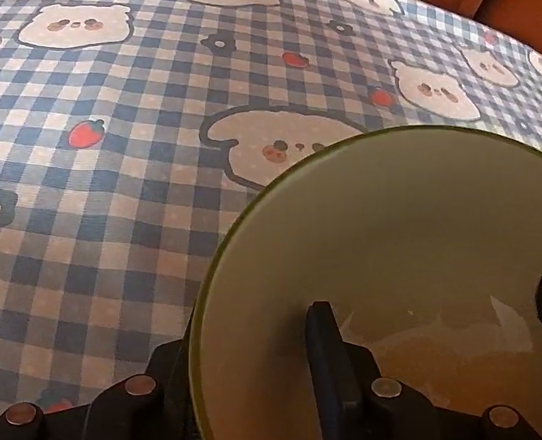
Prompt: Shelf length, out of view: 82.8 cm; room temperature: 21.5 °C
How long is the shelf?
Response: 82.8 cm

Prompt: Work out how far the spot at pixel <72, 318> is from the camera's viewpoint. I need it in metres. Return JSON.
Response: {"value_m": 0.162}

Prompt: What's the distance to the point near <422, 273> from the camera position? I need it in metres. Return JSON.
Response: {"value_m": 0.129}

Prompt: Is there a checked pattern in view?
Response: Yes, on the cloth

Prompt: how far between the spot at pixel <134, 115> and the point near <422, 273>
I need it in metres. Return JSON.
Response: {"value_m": 0.195}

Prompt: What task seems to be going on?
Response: Handling a round dish, it seems

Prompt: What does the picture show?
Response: A round, pale dish with a green rim sits on a blue and white checked cloth printed with cartoon animals and red fruit, with dark gripper parts at the bottom edge.

